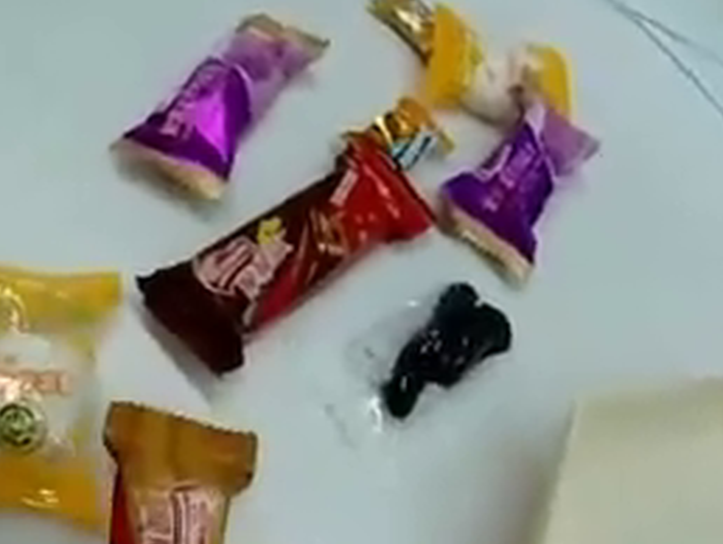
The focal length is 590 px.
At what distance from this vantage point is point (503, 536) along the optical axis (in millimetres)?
163

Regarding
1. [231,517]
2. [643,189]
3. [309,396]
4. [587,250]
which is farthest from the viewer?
[643,189]

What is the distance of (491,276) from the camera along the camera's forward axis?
0.669ft

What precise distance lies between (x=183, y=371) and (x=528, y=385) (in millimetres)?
110

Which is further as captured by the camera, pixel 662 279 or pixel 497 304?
pixel 662 279

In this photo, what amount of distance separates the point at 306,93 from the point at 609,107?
16.4 centimetres

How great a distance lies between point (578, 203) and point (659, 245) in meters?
0.05

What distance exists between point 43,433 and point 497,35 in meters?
0.27

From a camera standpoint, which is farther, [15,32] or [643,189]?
[643,189]

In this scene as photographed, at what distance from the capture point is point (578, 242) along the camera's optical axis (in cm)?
22.6

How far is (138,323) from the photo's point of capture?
15.9 cm

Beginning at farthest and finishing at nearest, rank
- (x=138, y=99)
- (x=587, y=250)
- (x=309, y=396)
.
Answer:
(x=587, y=250) → (x=138, y=99) → (x=309, y=396)

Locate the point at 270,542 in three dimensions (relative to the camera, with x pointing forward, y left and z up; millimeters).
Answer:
(142, 21, -70)

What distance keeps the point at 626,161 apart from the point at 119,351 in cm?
24.0

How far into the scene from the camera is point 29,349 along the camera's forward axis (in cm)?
13.2

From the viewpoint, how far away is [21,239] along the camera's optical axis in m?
0.16

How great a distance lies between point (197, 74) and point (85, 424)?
0.12 m

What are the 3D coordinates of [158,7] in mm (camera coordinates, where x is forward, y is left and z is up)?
(227, 78, 116)

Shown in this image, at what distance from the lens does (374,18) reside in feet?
0.85

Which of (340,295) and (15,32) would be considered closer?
(340,295)

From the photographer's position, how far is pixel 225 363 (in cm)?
15.2

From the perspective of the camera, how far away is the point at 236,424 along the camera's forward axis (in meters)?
0.15

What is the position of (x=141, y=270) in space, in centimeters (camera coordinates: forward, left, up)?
(16.7, 6.5, 0.1)
